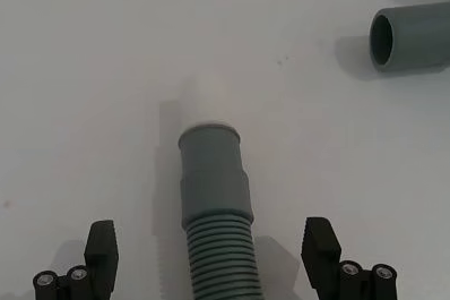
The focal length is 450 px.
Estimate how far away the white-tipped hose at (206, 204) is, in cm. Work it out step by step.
Real span ~ 2.1 cm
Edge pixels: (182, 208), (249, 198)
Span in the image = sqrt((249 - 182)**2 + (208 - 198)**2) = 68 px
Distance from the camera = focal length * real span / span in the image = 450 * 2.1 / 68 = 13.9 cm
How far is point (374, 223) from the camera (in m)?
0.16
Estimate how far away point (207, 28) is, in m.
0.19
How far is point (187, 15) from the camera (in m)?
0.20
